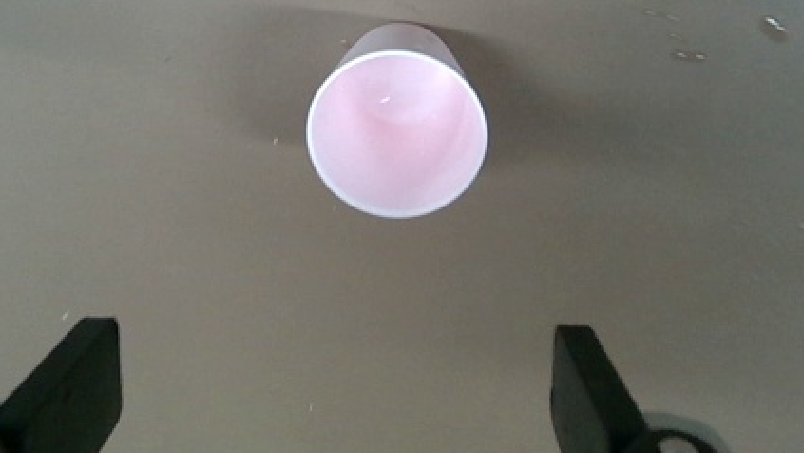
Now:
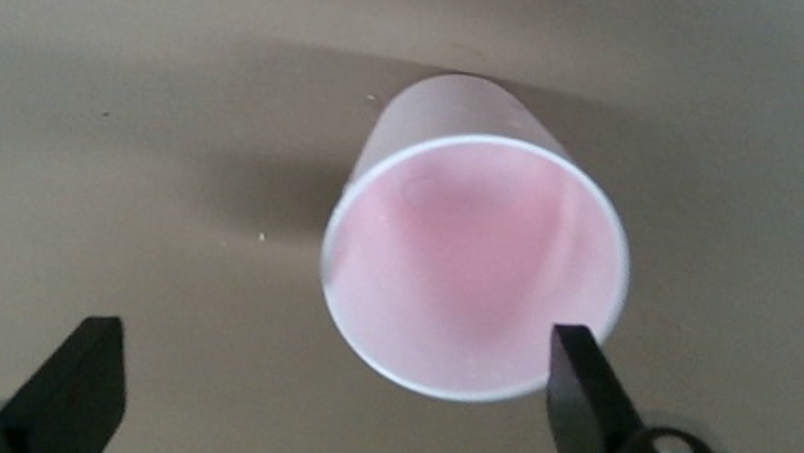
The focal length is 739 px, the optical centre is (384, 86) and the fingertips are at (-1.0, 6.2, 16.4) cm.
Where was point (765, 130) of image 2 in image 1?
[614, 54]
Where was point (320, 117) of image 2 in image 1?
[303, 56]
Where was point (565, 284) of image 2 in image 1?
[458, 157]
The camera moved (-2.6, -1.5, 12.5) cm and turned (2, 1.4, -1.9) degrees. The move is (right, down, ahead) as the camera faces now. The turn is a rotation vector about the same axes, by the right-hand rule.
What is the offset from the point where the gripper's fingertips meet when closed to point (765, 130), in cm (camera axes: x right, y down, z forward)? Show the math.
In image 1: (614, 54)
Lens distortion: small
Corrected for the turn = (614, 54) rotated by (-2, -1.4, 1.9) degrees = (595, 87)
Parallax in x = 595 − 765 = -170 px
Pixels from centre = 595 − 384 = 211 px
Depth = (focal length × move right − pixels from centre × move ahead) ÷ parallax = (739 × (-2.6) − 211 × 12.5) ÷ (-170) = (-1921.4 − 2637.5) ÷ (-170) = -4558.9 ÷ (-170) = 26.8 cm
Right of the camera = (x − centre x) × depth ÷ focal length = (765 − 384) × 26.8 ÷ 739 = 13.8 cm
Down from the camera = (y − centre y) × depth ÷ focal length = (130 − 86) × 26.8 ÷ 739 = 1.6 cm
From the fingertips = (right, down, depth) − fingertips = (13.8, 1.6, 26.8) − (-1.0, 6.2, 16.4) = (14.8, -4.6, 10.4) cm
Would closing now pinch that exact spot? no
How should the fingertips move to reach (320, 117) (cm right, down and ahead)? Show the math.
In image 1: (303, 56)
Lens distortion: small
Corrected for the turn = (303, 56) rotated by (-2, -1.4, 1.9) degrees = (285, 79)
Parallax in y = 79 − 117 = -38 px
Pixels from centre = 79 − 86 = -7 px
Depth = (focal length × move down − pixels from centre × move ahead) ÷ parallax = (739 × (-1.5) − (-7) × 12.5) ÷ (-38) = (-1108.5 − (-87.5)) ÷ (-38) = -1021 ÷ (-38) = 26.9 cm
Right of the camera = (x − centre x) × depth ÷ focal length = (320 − 384) × 26.9 ÷ 739 = -2.3 cm
Down from the camera = (y − centre y) × depth ÷ focal length = (117 − 86) × 26.9 ÷ 739 = 1.1 cm
From the fingertips = (right, down, depth) − fingertips = (-2.3, 1.1, 26.9) − (-1.0, 6.2, 16.4) = (-1.3, -5.1, 10.5) cm
Would closing now pinch that exact spot? no
